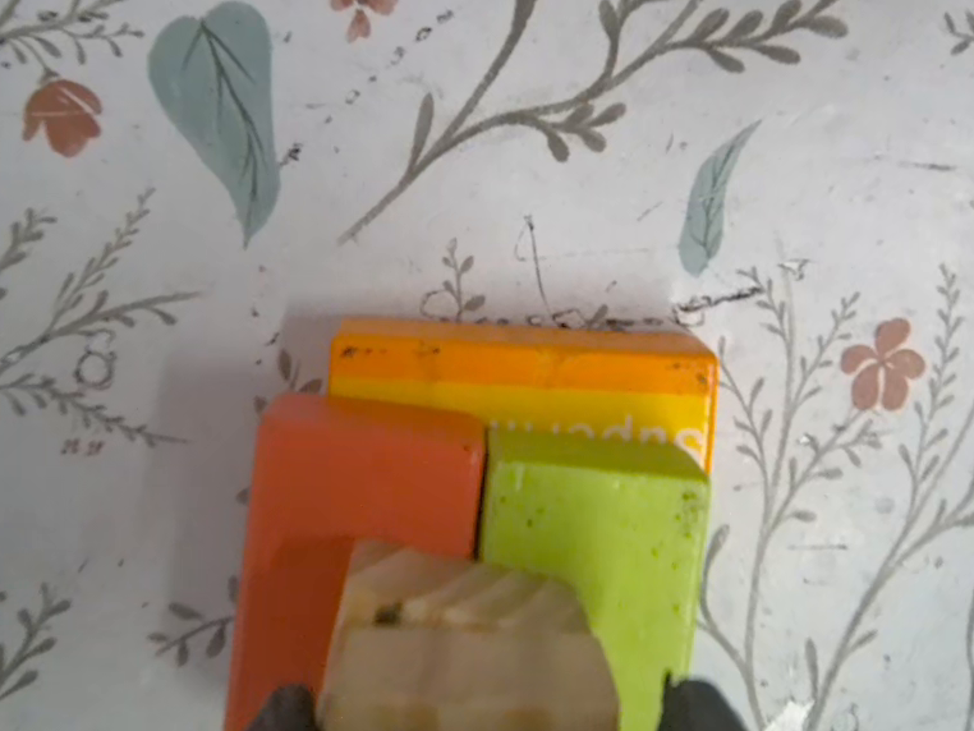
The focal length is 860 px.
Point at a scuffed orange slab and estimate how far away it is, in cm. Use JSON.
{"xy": [519, 362], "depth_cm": 12.7}
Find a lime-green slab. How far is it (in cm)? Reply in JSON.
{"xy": [597, 546], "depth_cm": 11.4}
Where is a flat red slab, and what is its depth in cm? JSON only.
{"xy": [358, 507], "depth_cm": 11.1}
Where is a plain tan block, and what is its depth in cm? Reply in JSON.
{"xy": [465, 594], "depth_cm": 10.3}
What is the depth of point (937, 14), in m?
0.14
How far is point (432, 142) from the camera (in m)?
0.14
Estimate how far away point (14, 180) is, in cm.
13.5
